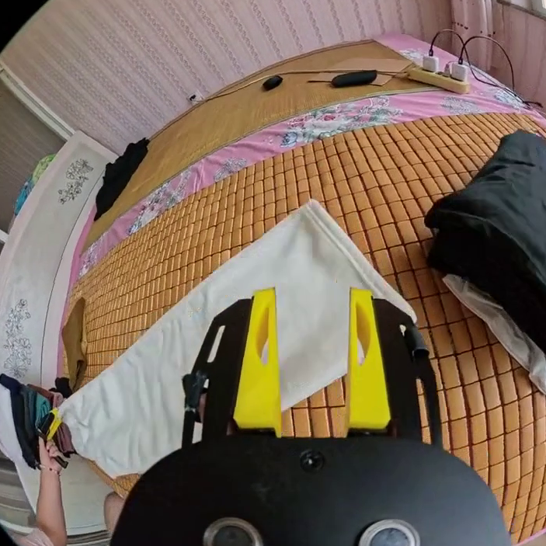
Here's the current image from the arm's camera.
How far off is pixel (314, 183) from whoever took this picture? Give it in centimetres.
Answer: 43.0
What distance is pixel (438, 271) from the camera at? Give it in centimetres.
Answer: 25.3
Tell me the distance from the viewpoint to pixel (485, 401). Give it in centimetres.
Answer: 15.5
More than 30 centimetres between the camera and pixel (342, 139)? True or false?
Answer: true
